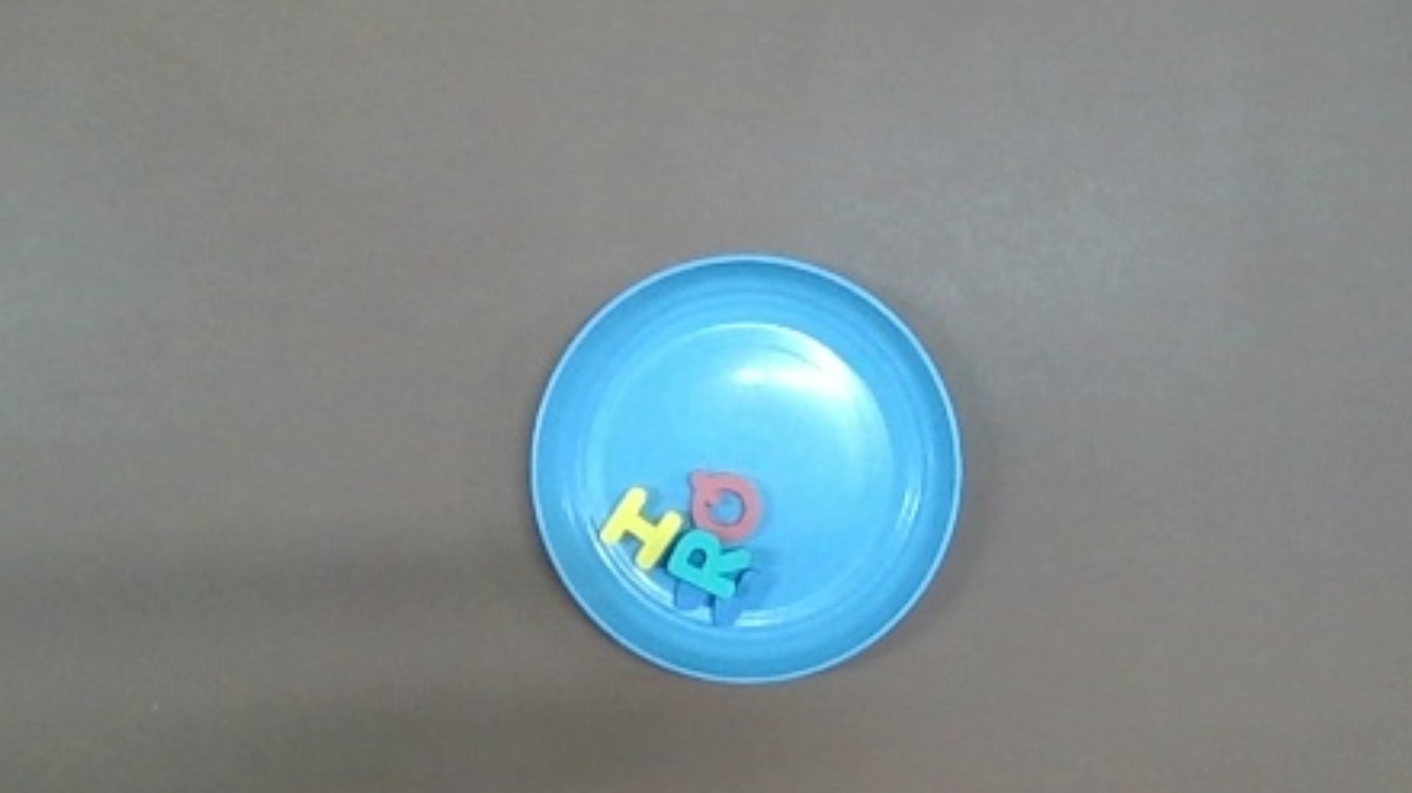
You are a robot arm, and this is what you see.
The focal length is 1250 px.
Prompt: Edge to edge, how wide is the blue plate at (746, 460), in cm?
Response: Approximately 19.7 centimeters.

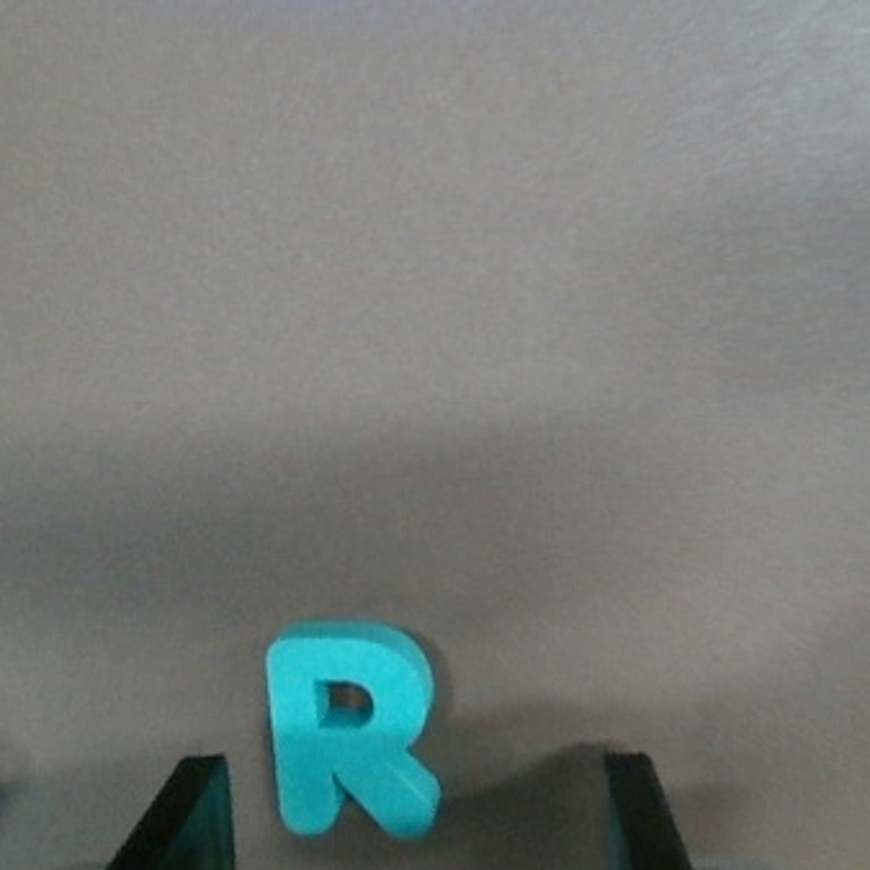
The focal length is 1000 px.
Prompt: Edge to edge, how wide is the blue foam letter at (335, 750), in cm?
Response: Approximately 2.4 centimeters.

